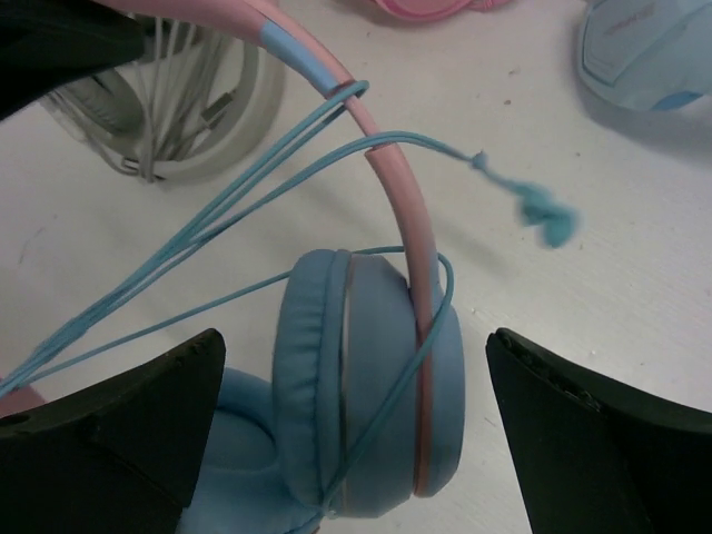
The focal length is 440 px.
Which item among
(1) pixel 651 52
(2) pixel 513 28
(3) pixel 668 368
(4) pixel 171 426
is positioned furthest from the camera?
(2) pixel 513 28

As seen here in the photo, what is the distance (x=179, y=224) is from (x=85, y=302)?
118mm

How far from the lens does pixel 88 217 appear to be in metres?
0.42

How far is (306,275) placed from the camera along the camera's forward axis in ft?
0.41

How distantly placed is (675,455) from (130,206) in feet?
1.47

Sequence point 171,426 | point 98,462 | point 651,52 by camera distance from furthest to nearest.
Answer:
point 651,52 > point 171,426 > point 98,462

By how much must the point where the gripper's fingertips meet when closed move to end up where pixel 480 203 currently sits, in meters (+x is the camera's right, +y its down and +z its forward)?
(0.096, -0.076, 0.198)

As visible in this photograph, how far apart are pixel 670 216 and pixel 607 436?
0.31m

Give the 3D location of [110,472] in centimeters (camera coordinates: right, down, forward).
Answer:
(-4.6, 3.7, 8.0)

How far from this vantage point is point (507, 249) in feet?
1.10

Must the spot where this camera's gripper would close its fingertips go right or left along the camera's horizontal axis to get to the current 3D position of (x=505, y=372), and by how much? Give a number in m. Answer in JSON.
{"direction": "right", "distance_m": 0.045}

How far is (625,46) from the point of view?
0.28m

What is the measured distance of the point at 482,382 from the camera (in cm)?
32.5

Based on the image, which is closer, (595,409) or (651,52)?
(595,409)

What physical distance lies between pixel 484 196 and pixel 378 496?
0.27m

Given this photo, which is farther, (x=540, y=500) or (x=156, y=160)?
(x=156, y=160)

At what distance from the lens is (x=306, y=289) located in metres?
0.12

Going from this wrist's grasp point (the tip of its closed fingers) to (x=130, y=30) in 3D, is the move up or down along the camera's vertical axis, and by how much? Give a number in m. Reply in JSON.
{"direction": "up", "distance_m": 0.095}

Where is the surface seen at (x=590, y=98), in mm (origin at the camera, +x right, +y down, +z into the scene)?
(181, -136, 343)

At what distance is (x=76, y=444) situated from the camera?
7.0cm

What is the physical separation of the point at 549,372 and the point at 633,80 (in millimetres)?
267

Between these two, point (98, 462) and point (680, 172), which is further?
point (680, 172)

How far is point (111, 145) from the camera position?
371 mm

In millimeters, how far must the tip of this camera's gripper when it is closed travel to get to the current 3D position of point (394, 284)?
33

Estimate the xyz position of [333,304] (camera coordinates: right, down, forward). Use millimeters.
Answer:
(-7, 9, 116)

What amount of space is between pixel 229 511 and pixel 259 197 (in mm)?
300

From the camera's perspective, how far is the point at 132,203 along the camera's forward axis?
41.2 centimetres
